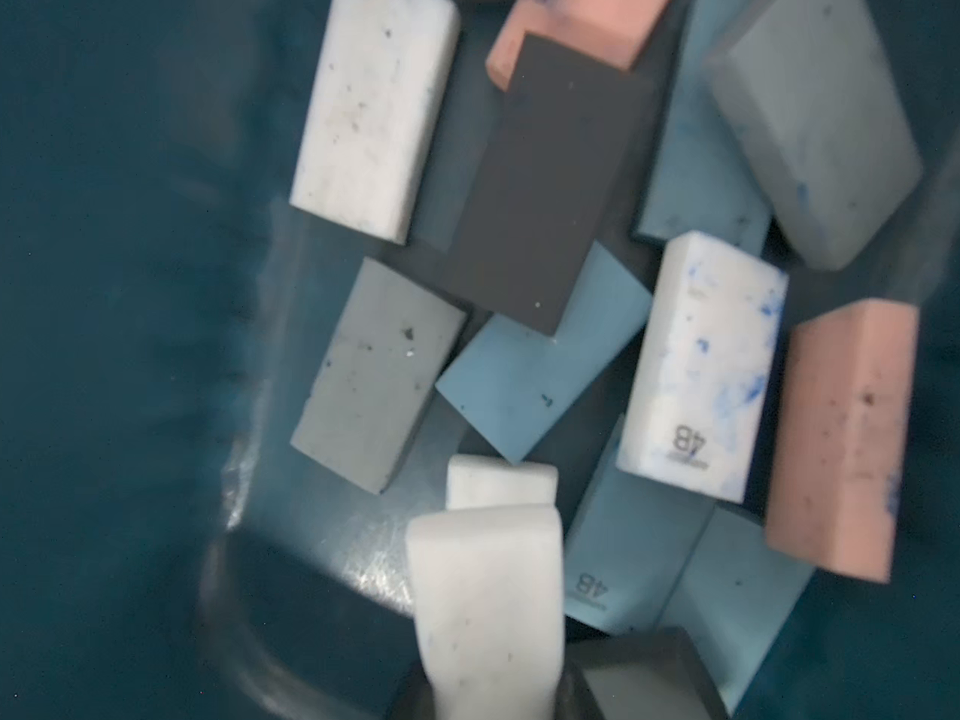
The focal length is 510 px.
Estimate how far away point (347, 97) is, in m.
0.104
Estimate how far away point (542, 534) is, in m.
0.080
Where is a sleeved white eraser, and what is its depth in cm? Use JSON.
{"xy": [484, 558], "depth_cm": 8.1}
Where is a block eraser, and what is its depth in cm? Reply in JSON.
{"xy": [835, 486], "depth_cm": 8.8}
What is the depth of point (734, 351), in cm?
9.9
